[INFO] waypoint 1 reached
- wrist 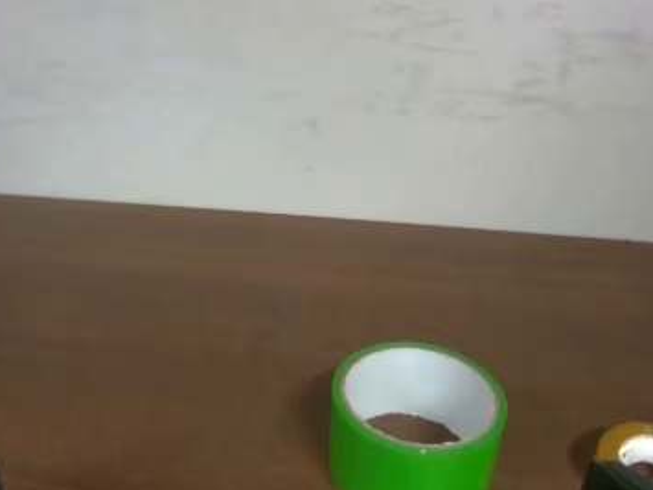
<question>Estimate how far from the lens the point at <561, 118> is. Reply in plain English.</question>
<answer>Looks like 0.578 metres.</answer>
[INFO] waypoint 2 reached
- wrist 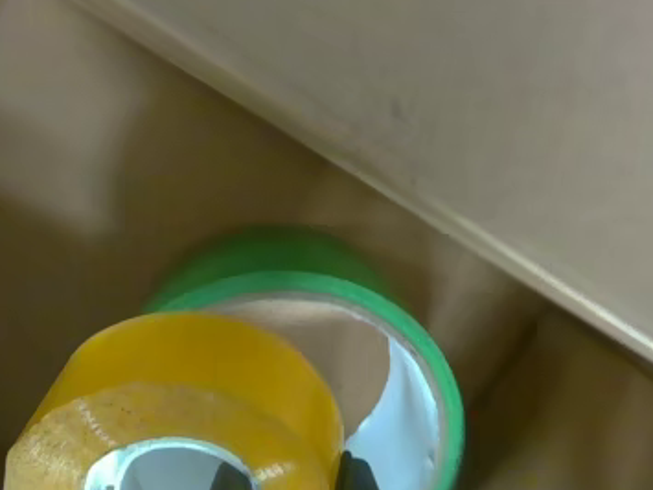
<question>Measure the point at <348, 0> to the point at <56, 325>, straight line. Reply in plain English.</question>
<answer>Approximately 0.125 metres.</answer>
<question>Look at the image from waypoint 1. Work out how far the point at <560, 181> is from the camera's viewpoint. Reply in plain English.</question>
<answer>0.602 metres from the camera.</answer>
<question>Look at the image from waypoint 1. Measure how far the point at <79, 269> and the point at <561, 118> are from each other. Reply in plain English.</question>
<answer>approx 0.465 metres</answer>
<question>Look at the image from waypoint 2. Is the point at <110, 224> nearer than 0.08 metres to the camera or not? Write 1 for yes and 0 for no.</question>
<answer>0</answer>
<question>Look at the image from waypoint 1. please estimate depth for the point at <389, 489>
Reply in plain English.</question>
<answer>Around 0.285 metres.</answer>
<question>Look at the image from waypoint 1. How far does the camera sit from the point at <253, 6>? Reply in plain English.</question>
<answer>I'd say 0.563 metres.</answer>
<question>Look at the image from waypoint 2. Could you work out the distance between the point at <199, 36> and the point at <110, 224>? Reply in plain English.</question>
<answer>approx 0.057 metres</answer>
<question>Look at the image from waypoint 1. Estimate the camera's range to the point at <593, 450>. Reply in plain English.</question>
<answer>The point at <593, 450> sits about 0.346 metres away.</answer>
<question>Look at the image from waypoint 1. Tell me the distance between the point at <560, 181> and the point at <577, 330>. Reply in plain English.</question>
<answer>Somewhere around 0.194 metres.</answer>
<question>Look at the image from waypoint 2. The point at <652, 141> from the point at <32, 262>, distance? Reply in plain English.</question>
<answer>Straight line: 0.187 metres.</answer>
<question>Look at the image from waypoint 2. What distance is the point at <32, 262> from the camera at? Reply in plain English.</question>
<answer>About 0.167 metres.</answer>
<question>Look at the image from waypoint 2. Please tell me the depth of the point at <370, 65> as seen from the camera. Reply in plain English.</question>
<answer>Roughly 0.168 metres from the viewpoint.</answer>
